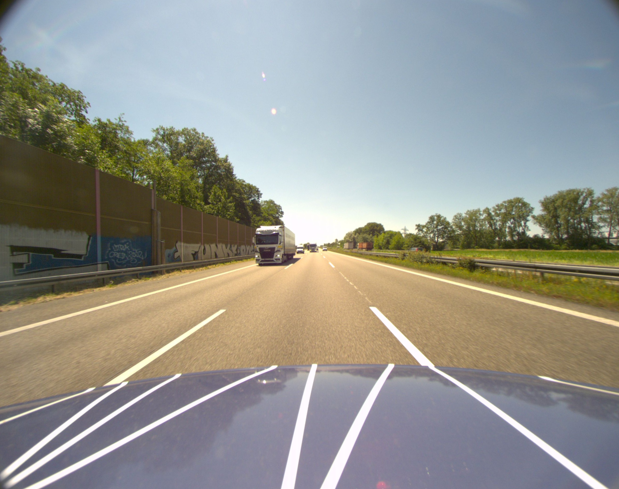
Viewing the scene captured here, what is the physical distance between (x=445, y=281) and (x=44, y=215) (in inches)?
683

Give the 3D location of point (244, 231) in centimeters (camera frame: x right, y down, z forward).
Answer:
(-1160, -225, 4127)

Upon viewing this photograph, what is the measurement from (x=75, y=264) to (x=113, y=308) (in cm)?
670

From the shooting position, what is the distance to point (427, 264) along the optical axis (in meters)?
15.8

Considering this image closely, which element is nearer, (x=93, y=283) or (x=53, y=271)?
(x=53, y=271)

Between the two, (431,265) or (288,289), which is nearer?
(288,289)

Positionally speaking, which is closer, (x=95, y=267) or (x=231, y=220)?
(x=95, y=267)

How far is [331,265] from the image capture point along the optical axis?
2018 centimetres

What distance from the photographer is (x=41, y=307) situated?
7.56 meters

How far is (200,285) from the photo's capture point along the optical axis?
36.5 feet

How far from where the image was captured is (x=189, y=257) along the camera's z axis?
77.5ft

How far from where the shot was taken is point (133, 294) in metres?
9.32

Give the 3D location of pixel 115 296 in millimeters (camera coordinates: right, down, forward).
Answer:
(-7560, 2041, 8989)

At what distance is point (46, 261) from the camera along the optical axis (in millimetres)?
9965

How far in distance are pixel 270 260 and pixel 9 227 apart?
15191mm

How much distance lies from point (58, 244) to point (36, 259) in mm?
1039

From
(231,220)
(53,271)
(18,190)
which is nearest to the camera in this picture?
(18,190)

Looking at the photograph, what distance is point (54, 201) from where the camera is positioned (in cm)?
1031

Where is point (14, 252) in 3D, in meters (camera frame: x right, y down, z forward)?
(-11.22, 0.33, 8.92)

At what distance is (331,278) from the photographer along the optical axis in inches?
467

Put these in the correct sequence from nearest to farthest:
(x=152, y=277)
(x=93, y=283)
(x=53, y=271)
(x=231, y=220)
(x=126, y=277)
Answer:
1. (x=53, y=271)
2. (x=93, y=283)
3. (x=126, y=277)
4. (x=152, y=277)
5. (x=231, y=220)

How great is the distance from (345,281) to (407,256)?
11.3 m

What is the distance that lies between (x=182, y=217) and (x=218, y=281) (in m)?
13.7
